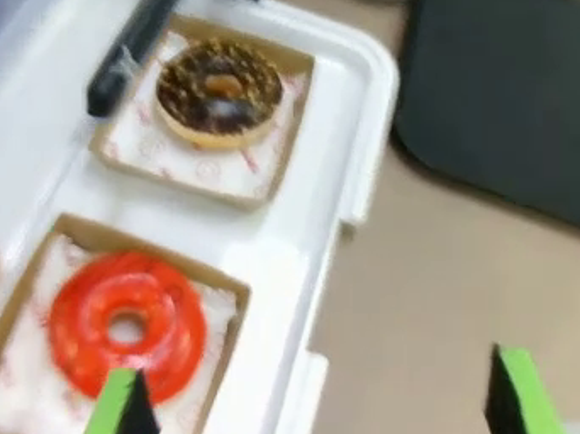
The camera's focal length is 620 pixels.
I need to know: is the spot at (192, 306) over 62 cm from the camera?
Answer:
nope
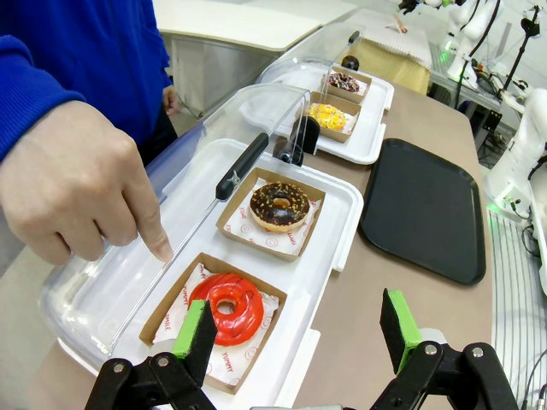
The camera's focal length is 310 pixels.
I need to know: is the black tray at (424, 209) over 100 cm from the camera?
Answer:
nope
